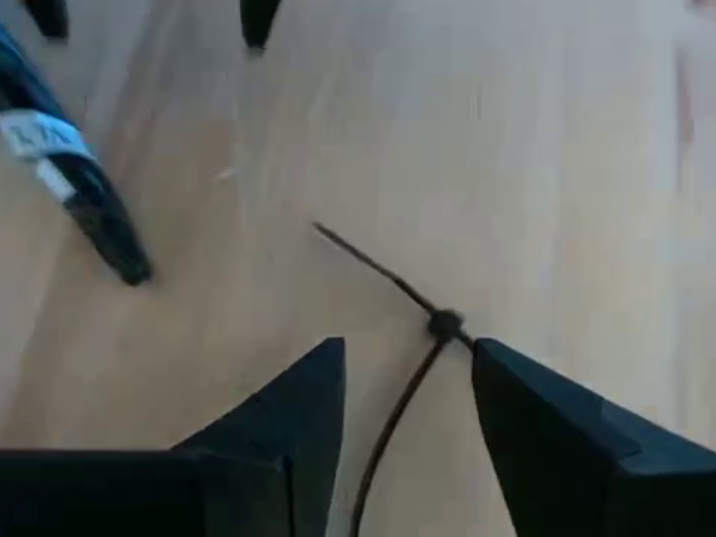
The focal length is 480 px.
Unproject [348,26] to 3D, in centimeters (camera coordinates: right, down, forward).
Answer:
(-0.3, -7.2, 14.4)

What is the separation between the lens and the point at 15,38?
0.391 feet

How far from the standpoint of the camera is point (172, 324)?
11.5cm

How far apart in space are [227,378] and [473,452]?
0.222 feet

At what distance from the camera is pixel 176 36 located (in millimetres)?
130

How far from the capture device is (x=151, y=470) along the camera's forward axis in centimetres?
3.5

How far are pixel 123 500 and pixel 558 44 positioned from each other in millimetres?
180

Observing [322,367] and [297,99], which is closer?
[322,367]

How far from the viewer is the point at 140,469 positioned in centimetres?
3.5

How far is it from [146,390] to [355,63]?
10.6 cm

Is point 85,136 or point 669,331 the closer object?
point 85,136

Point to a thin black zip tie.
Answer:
(445, 324)

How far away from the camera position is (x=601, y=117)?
163 millimetres

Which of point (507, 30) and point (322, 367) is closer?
point (322, 367)

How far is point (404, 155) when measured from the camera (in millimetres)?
141

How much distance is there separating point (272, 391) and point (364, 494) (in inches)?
2.35

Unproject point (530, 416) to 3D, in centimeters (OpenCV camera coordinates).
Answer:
(2.6, 2.3, 7.4)

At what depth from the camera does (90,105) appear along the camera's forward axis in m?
0.120
